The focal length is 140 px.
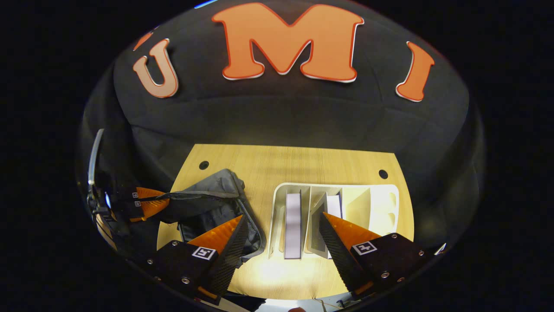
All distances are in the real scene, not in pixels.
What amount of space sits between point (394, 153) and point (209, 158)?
99.8 cm

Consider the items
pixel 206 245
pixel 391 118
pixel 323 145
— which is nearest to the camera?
pixel 206 245

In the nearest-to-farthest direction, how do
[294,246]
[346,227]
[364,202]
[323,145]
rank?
[346,227], [294,246], [364,202], [323,145]

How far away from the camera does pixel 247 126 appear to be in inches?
21.35

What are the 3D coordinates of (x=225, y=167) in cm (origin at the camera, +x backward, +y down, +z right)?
(-60.1, 3.9, -24.1)

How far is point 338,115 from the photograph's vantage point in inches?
16.65

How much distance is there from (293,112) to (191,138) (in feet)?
1.72

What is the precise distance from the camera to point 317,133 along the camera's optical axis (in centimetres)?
53.4

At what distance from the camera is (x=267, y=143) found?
2.110 ft

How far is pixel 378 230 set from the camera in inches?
9.47

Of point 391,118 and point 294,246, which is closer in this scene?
point 294,246

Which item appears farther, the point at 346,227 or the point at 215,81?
the point at 215,81

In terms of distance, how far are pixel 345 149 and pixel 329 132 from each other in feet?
0.58

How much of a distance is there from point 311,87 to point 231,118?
324 millimetres

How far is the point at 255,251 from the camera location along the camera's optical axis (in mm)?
312

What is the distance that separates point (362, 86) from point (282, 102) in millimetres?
260

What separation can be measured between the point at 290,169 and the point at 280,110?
27.2cm

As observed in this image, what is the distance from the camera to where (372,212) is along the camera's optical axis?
0.26m

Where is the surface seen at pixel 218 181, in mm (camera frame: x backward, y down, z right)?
(-496, 96, -231)

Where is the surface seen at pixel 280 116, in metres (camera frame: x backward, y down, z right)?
(-0.470, -0.172, 0.010)

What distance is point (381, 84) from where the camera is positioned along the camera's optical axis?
0.850 ft

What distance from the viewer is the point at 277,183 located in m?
0.53
